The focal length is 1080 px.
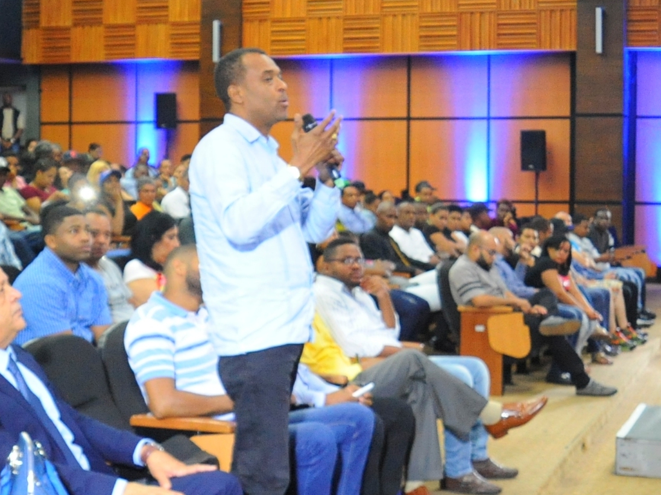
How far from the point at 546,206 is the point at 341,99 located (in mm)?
2795

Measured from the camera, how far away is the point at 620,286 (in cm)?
824

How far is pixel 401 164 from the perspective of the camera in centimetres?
1274

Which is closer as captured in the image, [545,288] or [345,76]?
[545,288]

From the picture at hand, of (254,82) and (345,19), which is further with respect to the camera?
(345,19)

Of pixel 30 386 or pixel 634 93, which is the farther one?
pixel 634 93

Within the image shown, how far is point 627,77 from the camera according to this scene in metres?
11.7

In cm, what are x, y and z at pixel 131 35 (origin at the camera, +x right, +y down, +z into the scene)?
(-243, -263, 1368)

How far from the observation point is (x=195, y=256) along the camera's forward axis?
3.25 meters

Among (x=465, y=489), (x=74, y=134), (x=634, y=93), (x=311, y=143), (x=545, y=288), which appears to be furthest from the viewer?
(x=74, y=134)

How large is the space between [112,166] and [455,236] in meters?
3.70

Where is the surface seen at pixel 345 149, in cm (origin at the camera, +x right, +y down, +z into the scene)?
(19, -118, 1294)

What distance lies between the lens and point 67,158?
33.4 ft

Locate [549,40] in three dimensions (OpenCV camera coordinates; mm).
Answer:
(2416, -2300, 11714)

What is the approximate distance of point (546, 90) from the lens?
12058 millimetres

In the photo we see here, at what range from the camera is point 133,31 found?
13.7m

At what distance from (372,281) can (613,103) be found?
7.55 m

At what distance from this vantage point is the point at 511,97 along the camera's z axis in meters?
12.2

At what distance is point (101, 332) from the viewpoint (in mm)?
4100

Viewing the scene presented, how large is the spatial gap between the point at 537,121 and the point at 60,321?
29.4ft

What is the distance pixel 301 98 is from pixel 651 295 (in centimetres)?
484

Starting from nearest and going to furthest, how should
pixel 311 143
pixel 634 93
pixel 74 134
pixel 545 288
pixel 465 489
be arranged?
pixel 311 143 → pixel 465 489 → pixel 545 288 → pixel 634 93 → pixel 74 134

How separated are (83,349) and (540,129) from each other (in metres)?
9.60
